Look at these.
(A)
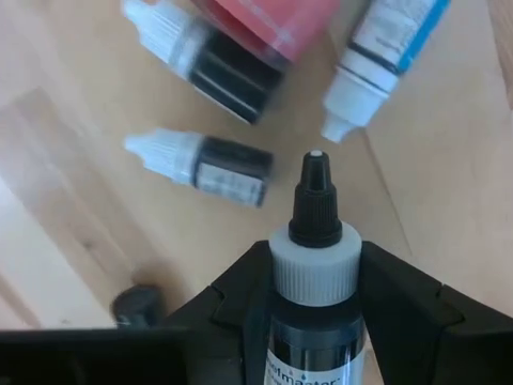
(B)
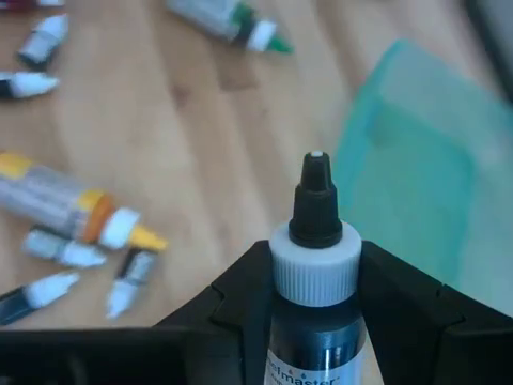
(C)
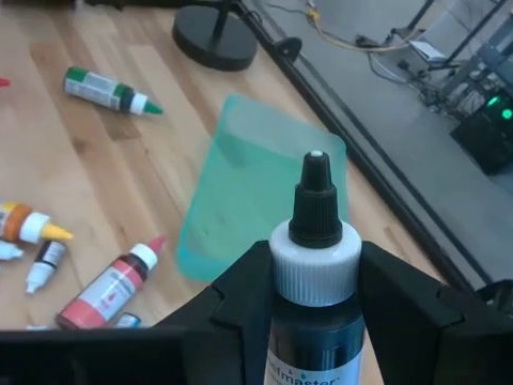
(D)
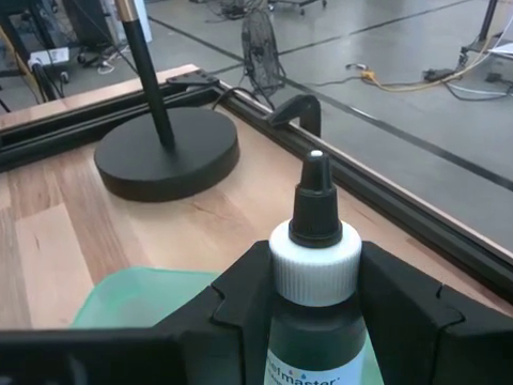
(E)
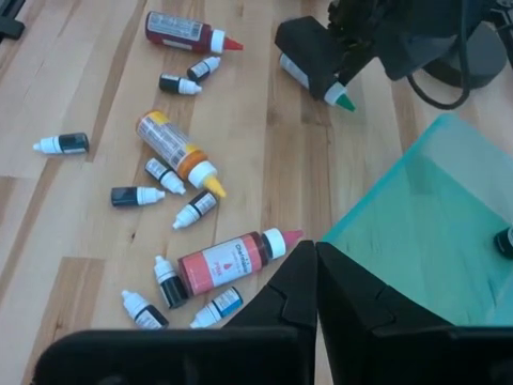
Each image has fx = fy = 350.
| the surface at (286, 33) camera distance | 32.6 cm |
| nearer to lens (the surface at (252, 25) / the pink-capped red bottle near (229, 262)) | the pink-capped red bottle near (229, 262) |
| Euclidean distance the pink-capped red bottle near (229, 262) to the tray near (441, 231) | 24.8 cm |
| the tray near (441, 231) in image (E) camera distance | 38.3 cm |
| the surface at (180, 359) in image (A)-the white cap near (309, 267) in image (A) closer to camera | the surface at (180, 359) in image (A) |
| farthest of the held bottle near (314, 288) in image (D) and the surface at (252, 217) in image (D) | the surface at (252, 217) in image (D) |
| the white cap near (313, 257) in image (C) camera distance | 9.1 cm |
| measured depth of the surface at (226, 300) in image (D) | 6.8 cm |
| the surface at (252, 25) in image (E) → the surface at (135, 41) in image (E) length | 16.3 cm |
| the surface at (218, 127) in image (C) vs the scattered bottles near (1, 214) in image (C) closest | the scattered bottles near (1, 214) in image (C) |
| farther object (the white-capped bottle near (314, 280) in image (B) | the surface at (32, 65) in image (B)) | the surface at (32, 65) in image (B) |
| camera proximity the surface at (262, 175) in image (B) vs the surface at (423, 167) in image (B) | the surface at (262, 175) in image (B) |
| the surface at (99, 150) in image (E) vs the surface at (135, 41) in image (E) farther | the surface at (135, 41) in image (E) |
